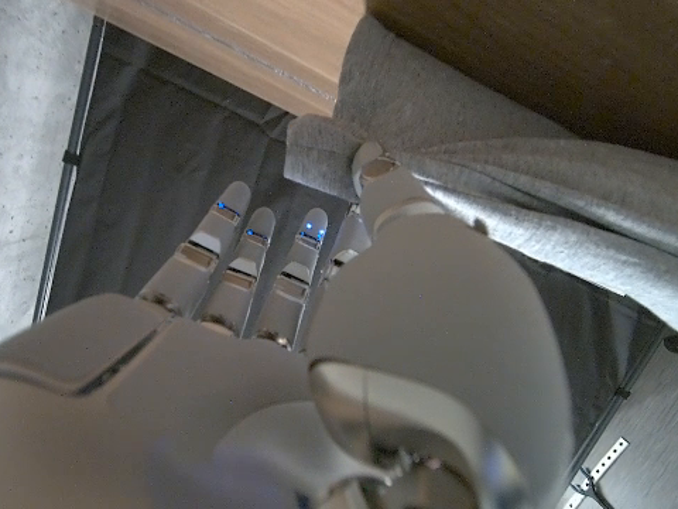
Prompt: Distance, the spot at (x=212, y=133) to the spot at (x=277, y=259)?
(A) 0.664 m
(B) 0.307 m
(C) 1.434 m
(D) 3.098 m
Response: (B)

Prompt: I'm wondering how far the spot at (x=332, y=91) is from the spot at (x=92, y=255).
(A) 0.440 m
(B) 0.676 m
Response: (B)

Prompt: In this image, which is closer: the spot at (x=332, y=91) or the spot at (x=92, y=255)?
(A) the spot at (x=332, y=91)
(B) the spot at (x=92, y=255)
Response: (A)

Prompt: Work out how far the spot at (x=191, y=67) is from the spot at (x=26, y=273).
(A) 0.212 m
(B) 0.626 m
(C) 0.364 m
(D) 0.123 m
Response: (B)

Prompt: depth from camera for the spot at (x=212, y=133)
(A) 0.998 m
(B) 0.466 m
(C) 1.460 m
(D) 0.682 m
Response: (D)

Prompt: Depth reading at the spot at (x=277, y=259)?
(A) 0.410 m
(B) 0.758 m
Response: (B)

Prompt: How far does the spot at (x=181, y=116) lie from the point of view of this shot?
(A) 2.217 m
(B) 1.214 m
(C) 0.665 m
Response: (C)

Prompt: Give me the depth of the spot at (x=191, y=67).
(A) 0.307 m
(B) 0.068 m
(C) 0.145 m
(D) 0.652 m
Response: (D)

